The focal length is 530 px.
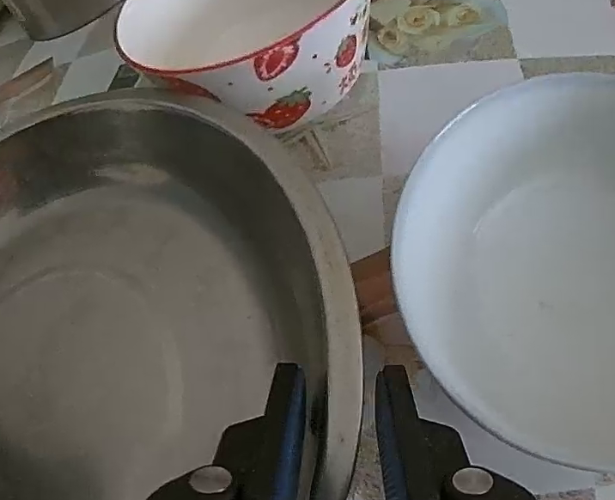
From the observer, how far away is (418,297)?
5.05 inches

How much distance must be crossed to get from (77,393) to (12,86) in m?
0.268

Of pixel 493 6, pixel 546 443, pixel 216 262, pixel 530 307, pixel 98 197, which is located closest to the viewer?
pixel 546 443

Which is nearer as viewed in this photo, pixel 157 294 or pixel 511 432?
pixel 511 432

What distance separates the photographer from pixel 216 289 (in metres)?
0.175

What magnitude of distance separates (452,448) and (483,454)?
0.237ft

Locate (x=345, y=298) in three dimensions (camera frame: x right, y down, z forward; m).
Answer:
(0.009, 0.012, 0.126)

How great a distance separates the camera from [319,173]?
0.218 m

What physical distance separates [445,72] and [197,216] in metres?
0.129

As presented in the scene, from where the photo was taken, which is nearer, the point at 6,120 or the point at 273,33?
the point at 273,33

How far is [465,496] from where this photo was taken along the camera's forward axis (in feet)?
0.242

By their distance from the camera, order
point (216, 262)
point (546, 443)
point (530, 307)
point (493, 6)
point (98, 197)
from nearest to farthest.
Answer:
1. point (546, 443)
2. point (530, 307)
3. point (216, 262)
4. point (98, 197)
5. point (493, 6)

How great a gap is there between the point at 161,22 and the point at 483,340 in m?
0.197

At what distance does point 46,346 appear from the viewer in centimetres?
18.3

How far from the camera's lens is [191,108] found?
17.5 cm

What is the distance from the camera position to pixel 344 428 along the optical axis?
4.30 inches

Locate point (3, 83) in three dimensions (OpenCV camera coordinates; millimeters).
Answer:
(-230, -123, 336)

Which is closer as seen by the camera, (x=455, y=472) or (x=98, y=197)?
(x=455, y=472)

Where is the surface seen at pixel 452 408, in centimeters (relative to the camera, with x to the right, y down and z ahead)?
(4.6, 5.1, 16.1)

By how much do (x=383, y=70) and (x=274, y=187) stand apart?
116 mm

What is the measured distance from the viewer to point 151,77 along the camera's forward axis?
186mm

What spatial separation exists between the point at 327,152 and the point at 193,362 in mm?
106

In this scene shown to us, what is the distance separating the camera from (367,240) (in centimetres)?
19.8
